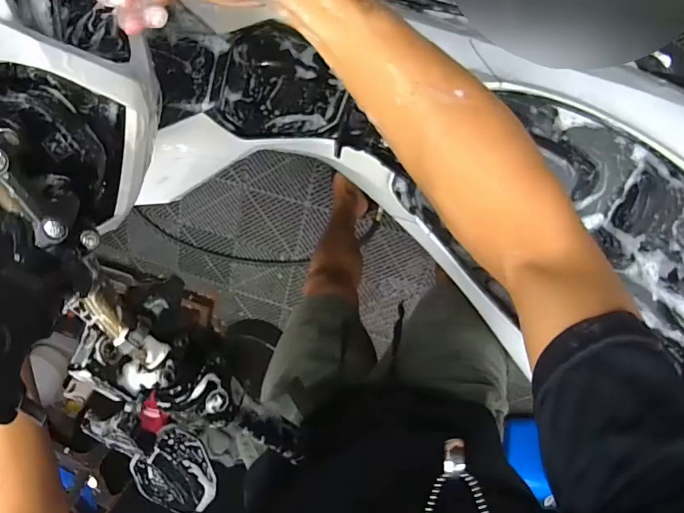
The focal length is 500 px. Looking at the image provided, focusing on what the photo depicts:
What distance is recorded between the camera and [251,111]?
621 mm

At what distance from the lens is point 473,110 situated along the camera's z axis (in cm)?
28.7

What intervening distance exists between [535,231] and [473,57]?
0.376 meters

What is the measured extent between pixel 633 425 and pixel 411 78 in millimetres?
227

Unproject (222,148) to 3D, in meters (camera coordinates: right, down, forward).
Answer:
(-0.160, -0.150, 0.656)

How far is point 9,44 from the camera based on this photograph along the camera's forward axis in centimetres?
25.0

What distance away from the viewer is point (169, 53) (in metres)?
0.538

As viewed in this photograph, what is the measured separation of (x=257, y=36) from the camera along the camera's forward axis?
1.837ft

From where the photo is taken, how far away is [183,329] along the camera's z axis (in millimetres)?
363

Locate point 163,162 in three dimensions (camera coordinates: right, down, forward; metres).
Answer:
(-0.241, -0.132, 0.641)

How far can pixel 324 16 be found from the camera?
280mm

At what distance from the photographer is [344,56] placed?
29.6cm

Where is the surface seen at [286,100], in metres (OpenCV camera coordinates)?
(-0.068, -0.204, 0.625)

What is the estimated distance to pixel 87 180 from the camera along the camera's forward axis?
313mm
